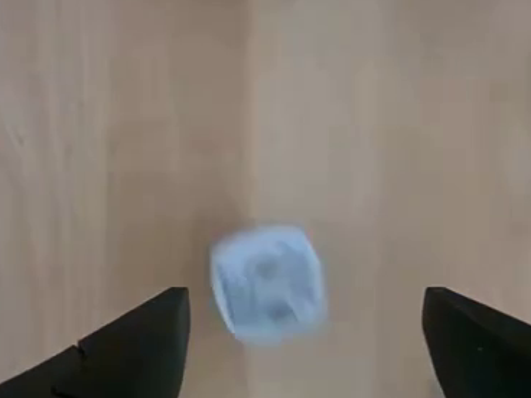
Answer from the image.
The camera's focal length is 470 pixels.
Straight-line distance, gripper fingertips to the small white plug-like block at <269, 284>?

The fingertips are 1 centimeter from the small white plug-like block at <269, 284>.

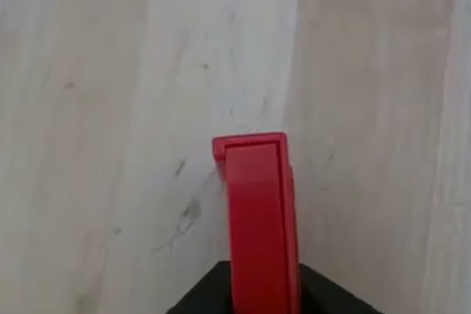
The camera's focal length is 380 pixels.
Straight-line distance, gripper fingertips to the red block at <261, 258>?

The fingertips are 3 centimeters from the red block at <261, 258>.

